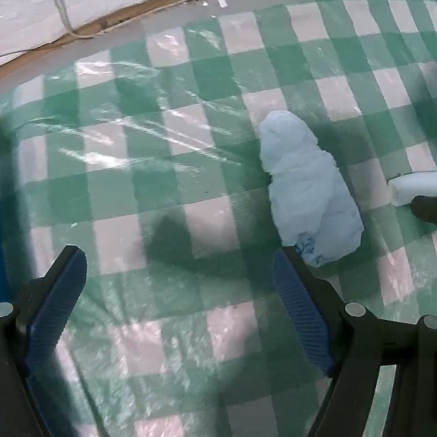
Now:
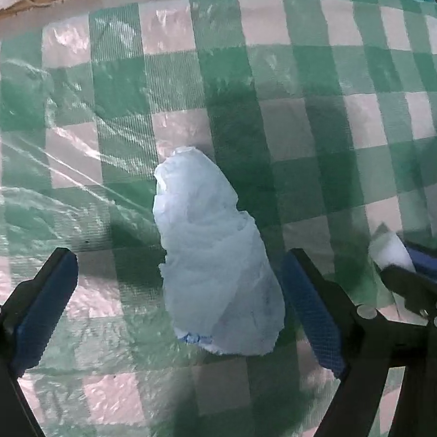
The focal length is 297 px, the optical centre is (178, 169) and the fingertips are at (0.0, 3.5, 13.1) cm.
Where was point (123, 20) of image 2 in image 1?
[209, 29]
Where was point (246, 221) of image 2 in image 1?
[327, 153]
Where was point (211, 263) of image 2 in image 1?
[312, 175]
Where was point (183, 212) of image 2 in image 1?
[286, 147]
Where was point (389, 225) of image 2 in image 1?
[424, 164]
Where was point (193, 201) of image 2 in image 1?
[291, 139]
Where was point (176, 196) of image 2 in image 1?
[279, 137]
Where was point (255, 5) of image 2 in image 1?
[299, 12]
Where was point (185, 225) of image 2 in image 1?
[289, 155]
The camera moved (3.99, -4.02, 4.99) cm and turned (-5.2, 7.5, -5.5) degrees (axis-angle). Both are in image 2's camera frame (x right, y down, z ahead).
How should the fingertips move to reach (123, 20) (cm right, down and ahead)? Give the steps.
In image 1: (209, 29)
Lens distortion: too large to triangulate
Depth: about 15.7 cm
Right of the camera: about -3.2 cm
Down from the camera: about -8.8 cm
From the fingertips = (right, down, depth) - fingertips = (-3.2, -8.8, 15.7) - (0.0, 3.5, 13.1) = (-3.2, -12.3, 2.6) cm
Between the fingers? no
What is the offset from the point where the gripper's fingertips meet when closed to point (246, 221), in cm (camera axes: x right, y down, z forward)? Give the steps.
In image 1: (327, 153)
Lens distortion: noticeable, but triangulation still works here
Without the rotation = (327, 153) rotated by (5.2, -7.5, 5.5) degrees = (284, 139)
Parallax in y = 139 - 221 = -82 px
Pixels from centre = 139 - 169 = -30 px
Depth = (focal length * move down - pixels from centre * move ahead) / parallax = (297 * (-4.02) - (-30) * 4.99) / (-82) = (-1193.94 - (-149.7)) / (-82) = -1044.24 / (-82) = 12.7 cm
Right of the camera = (x - centre x) * depth / focal length = (246 - 178) * 12.7 / 297 = 2.9 cm
Down from the camera = (y - centre y) * depth / focal length = (221 - 169) * 12.7 / 297 = 2.2 cm
From the fingertips = (right, down, depth) - fingertips = (2.9, 2.2, 12.7) - (0.0, 3.5, 13.1) = (2.9, -1.3, -0.4) cm
Between the fingers? maybe
